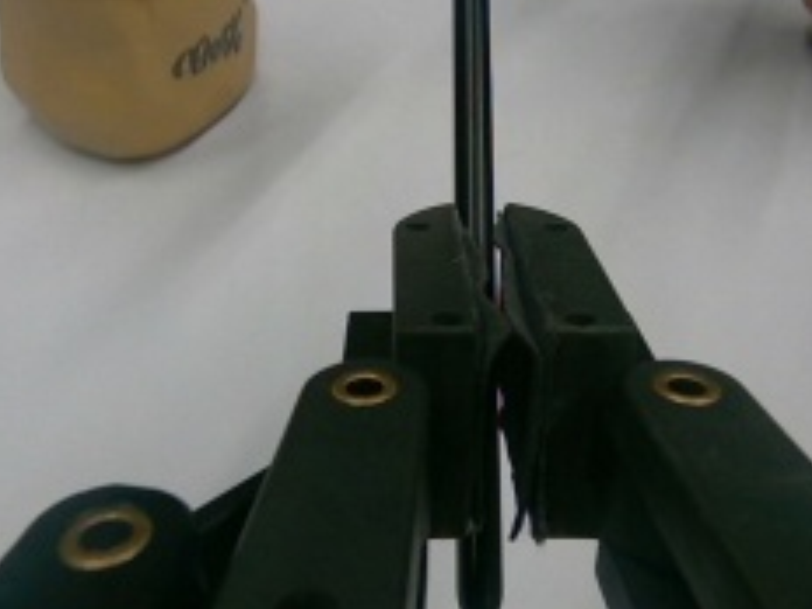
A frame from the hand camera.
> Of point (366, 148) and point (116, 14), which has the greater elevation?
Point (116, 14) is higher.
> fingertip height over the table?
The drop is 8.5 cm.
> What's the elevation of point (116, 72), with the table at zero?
It's 3.6 cm up.
